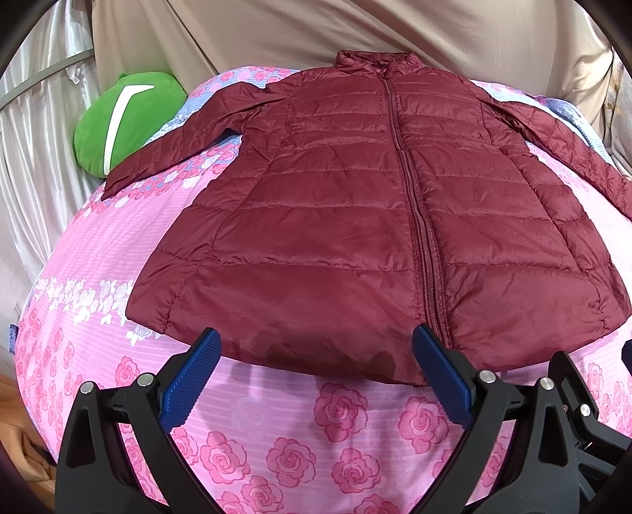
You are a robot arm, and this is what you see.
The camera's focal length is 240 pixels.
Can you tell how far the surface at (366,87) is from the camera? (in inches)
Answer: 14.7 inches
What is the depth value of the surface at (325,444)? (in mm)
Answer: 118 millimetres
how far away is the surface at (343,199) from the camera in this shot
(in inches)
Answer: 8.8 inches
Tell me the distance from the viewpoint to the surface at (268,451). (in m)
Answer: 0.118 metres
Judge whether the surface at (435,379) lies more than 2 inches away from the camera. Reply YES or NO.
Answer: YES
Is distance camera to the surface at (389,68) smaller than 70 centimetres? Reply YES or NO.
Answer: YES
